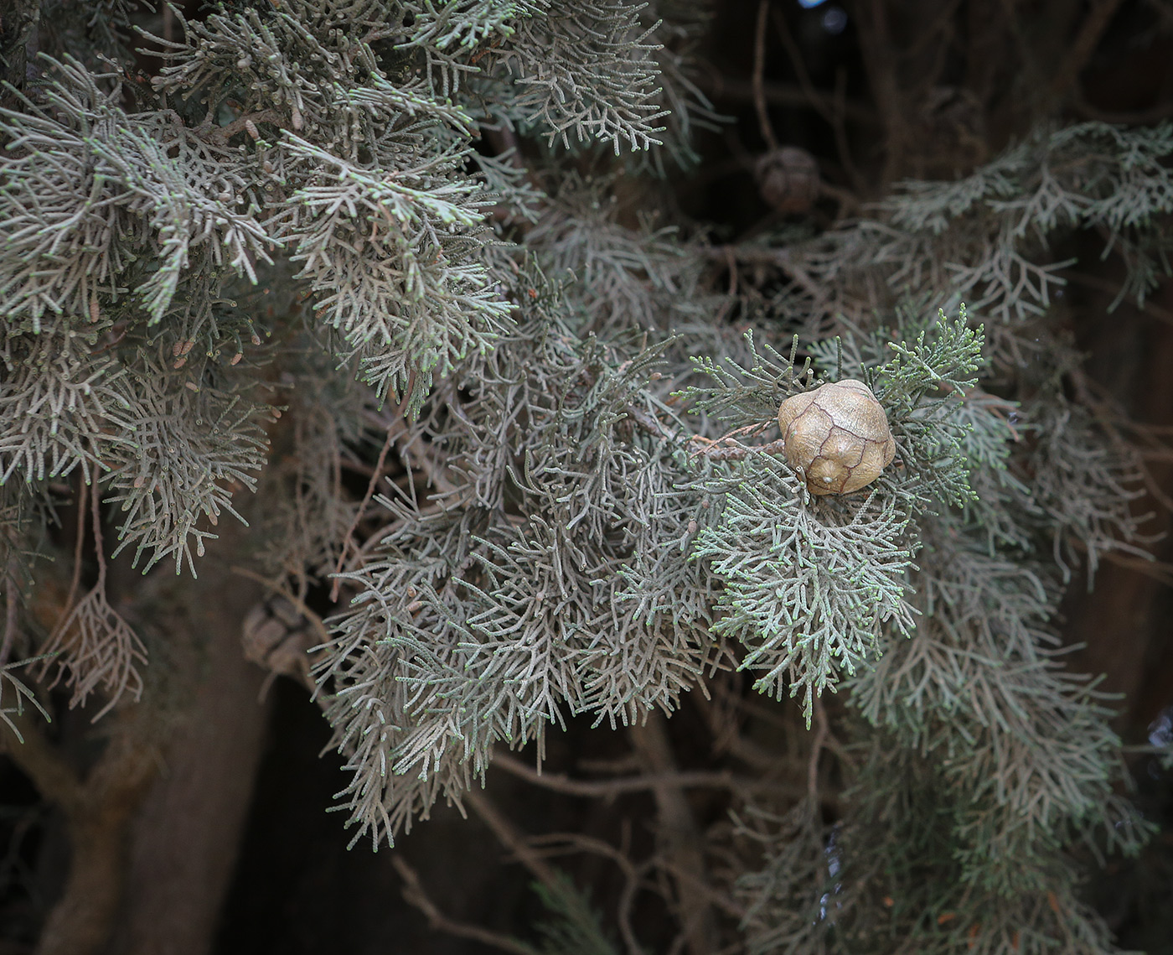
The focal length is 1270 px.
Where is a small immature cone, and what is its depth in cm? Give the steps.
Pixel: (836, 437)
Endpoints: (797, 394), (875, 478)
Span in the image = √((875 − 797)² + (478 − 394)²) = 115 px
Actual span ≈ 2.7 cm
Distance from the camera = focal length × actual span / span in the image = 1270 × 2.7 / 115 = 29.8 cm
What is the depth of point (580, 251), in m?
0.407
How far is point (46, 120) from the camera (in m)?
0.289
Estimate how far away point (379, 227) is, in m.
0.296
